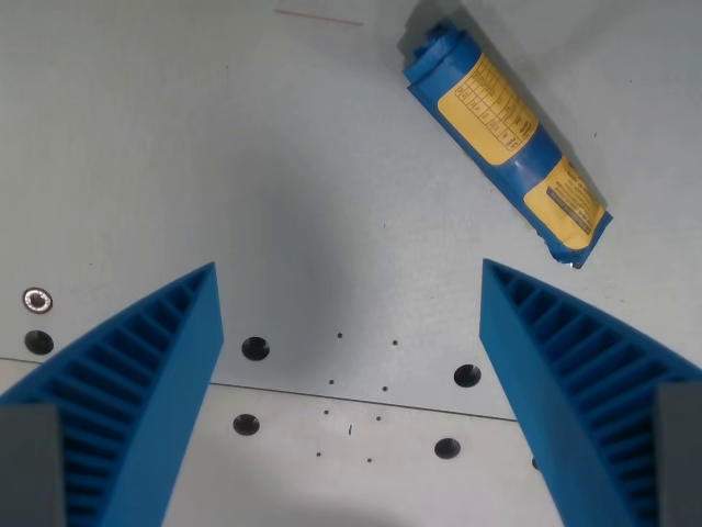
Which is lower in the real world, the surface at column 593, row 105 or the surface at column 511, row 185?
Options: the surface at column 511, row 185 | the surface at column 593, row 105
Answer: the surface at column 593, row 105
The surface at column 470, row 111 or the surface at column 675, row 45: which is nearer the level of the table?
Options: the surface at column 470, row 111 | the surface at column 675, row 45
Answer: the surface at column 675, row 45
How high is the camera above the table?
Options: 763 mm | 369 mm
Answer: 369 mm
